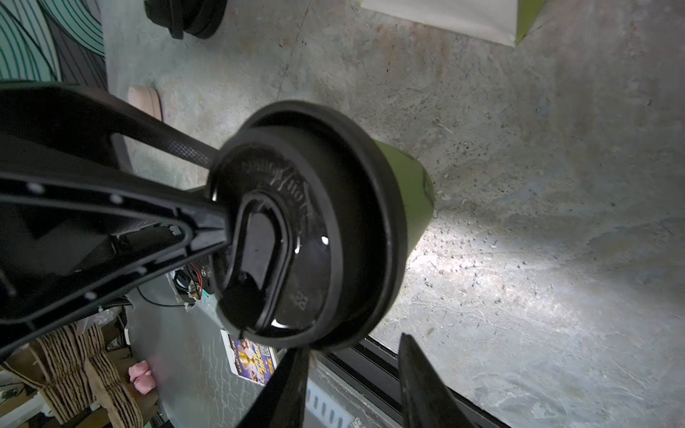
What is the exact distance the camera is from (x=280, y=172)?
72 mm

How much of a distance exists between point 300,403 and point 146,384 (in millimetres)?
729

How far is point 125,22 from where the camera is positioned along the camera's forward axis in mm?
369

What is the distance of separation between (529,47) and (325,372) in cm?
29.2

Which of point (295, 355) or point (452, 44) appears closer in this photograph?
point (295, 355)

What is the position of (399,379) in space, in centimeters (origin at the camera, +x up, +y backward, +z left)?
(-4.6, -7.1, -1.4)

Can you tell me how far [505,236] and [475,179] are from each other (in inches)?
1.48

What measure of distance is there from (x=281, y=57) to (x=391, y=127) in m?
0.13

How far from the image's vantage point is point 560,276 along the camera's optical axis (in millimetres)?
138

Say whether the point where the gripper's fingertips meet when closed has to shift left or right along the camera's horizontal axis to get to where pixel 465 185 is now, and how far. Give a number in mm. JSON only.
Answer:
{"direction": "right", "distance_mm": 74}

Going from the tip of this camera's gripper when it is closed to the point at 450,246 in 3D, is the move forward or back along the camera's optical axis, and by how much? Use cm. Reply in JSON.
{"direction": "forward", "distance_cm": 7.3}

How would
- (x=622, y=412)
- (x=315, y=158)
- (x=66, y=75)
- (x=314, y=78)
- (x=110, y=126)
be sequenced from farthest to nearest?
(x=66, y=75) → (x=314, y=78) → (x=622, y=412) → (x=110, y=126) → (x=315, y=158)

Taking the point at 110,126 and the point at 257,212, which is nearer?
the point at 257,212

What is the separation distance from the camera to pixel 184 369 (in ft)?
1.50

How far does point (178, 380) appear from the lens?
0.48 m

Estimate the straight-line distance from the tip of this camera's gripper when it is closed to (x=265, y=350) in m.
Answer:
0.21

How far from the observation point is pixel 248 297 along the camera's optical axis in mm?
87

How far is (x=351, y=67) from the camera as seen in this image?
0.19m

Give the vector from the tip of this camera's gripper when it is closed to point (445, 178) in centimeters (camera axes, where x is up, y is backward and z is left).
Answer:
(7.1, -6.8, -6.3)

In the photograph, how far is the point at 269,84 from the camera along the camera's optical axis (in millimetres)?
232

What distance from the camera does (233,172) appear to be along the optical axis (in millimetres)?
84

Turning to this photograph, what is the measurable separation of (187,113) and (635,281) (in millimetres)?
436

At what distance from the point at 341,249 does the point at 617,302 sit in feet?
0.52

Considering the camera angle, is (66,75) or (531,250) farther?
(66,75)

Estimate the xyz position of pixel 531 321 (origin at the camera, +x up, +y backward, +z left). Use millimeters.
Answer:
(-64, -149, -110)

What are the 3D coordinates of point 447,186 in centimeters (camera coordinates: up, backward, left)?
(1.5, -16.2, -6.4)

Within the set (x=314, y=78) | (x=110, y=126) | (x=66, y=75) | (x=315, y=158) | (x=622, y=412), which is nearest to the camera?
(x=315, y=158)
